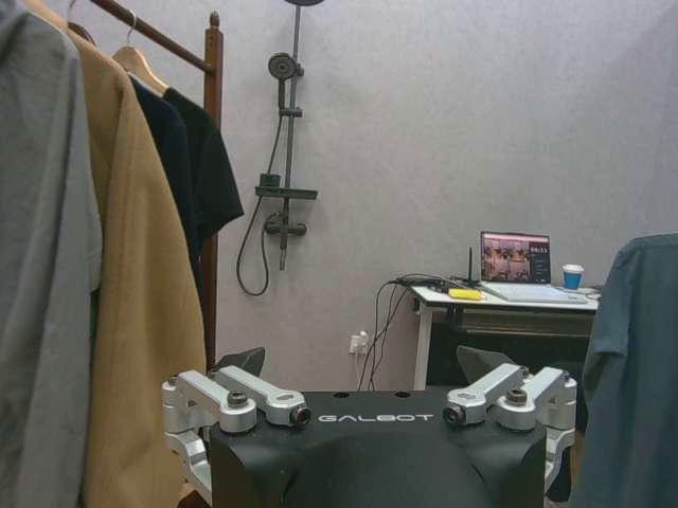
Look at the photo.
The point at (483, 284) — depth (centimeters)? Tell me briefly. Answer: Looks like 179 cm.
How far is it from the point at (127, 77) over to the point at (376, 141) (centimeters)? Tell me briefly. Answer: Around 154 cm.
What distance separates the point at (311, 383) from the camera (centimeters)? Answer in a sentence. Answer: It's about 207 cm away.
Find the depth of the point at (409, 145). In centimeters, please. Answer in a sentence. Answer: It's about 196 cm away.
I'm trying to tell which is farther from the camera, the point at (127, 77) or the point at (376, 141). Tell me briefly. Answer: Farther: the point at (376, 141)
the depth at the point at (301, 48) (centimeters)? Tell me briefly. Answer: Somewhere near 188 cm.
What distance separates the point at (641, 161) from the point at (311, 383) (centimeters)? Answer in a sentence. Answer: I'd say 197 cm.
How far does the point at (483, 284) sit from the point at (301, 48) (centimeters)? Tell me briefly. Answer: Straight line: 133 cm.
